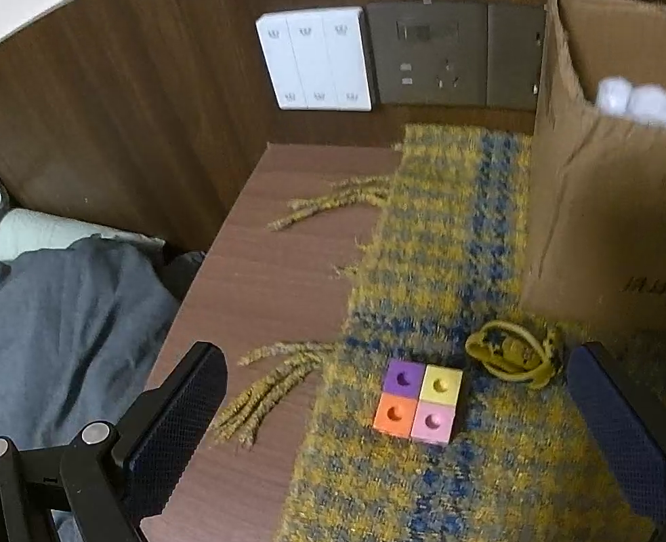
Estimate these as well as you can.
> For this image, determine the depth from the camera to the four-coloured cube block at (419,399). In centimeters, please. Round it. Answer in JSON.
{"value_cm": 22}
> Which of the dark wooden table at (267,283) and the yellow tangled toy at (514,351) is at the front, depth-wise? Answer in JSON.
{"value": "yellow tangled toy"}
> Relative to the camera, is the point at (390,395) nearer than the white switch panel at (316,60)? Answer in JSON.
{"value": true}
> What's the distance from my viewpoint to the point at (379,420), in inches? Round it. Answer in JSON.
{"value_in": 9}
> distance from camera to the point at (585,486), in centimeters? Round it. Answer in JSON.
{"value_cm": 19}
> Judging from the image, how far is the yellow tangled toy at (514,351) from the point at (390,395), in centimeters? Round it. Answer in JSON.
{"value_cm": 8}
